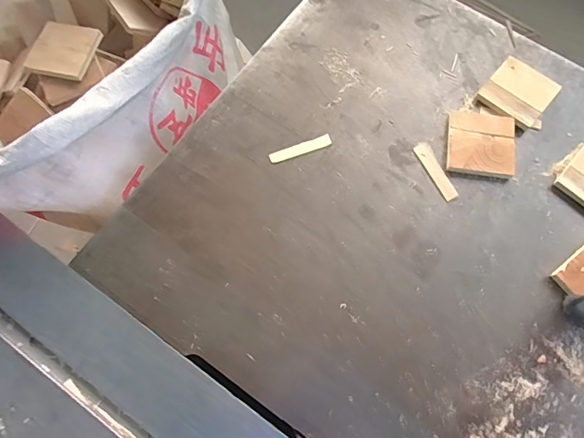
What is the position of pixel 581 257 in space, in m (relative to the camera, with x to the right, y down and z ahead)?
(0.368, 0.049, 0.488)

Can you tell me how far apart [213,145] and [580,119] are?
1.742 ft

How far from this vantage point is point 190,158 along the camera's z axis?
0.566 m

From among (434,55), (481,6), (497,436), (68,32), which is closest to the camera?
(497,436)

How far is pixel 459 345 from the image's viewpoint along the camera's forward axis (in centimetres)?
47.8

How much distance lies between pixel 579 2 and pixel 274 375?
2.028m

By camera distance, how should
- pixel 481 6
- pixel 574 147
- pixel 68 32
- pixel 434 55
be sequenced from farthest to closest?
pixel 481 6 → pixel 68 32 → pixel 434 55 → pixel 574 147

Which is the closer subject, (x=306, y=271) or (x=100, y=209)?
(x=306, y=271)

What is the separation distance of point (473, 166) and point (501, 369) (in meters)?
0.261

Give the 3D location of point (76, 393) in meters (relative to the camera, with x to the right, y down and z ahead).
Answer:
(-0.256, 0.208, 0.501)

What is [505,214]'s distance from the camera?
52.1 centimetres

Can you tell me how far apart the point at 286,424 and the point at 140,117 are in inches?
17.79

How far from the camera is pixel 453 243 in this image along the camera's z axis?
0.513m

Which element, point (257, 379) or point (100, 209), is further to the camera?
point (100, 209)

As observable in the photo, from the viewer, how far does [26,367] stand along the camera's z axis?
50.5 centimetres

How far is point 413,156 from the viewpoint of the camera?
1.819 feet

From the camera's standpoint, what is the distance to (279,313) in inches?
19.61

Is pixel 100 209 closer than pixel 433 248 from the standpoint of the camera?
No

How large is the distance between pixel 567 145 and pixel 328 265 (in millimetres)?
385

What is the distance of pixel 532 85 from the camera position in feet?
1.849

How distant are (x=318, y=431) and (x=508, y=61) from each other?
1.882ft

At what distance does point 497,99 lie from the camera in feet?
1.850

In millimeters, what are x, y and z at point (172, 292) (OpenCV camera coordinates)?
(-152, 94, 529)
